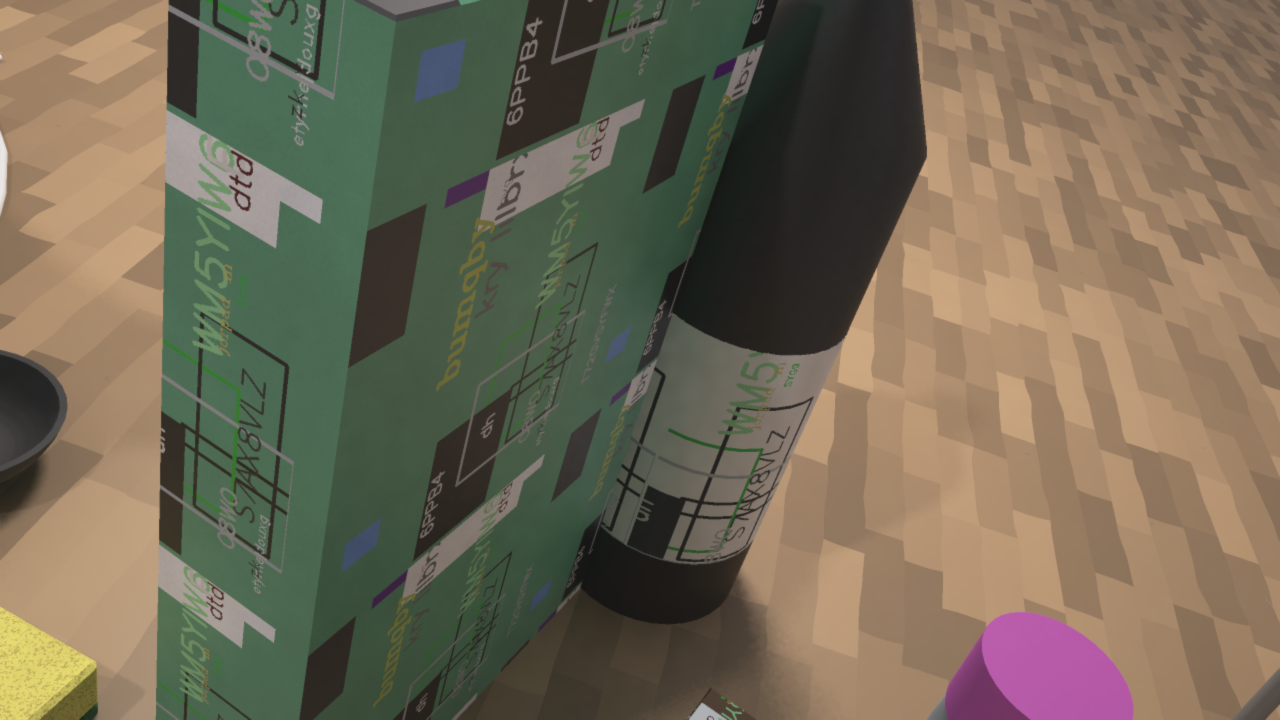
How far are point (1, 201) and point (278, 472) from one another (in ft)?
1.514

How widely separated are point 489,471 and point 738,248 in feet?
0.405

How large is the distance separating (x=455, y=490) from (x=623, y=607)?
0.201m

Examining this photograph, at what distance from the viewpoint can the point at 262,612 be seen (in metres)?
0.290

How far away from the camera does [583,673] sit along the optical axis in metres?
0.473

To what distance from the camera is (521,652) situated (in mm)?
473

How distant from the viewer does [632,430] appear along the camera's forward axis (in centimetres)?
45.3

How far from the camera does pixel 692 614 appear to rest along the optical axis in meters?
0.508

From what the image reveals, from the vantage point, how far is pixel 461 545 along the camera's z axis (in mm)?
346

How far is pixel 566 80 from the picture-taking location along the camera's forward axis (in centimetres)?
25.5

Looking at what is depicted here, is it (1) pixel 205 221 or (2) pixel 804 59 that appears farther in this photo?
(2) pixel 804 59

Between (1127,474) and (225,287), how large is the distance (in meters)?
0.615

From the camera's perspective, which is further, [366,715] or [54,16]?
[54,16]

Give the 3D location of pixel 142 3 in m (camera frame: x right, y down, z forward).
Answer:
(-0.388, -0.278, 0.875)

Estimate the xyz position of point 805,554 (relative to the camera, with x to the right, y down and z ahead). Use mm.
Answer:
(84, 99, 568)

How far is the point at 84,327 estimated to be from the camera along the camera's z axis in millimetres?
563

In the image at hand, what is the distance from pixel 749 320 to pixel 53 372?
0.342m

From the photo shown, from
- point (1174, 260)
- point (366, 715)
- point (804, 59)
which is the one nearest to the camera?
point (366, 715)

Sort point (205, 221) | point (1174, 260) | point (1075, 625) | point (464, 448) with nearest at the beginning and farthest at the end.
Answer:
point (205, 221) → point (464, 448) → point (1075, 625) → point (1174, 260)

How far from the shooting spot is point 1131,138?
125.8cm

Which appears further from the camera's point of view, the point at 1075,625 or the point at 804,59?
the point at 1075,625

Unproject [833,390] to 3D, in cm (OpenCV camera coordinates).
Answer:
(12.0, 1.9, 69.4)

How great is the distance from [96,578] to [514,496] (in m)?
0.198
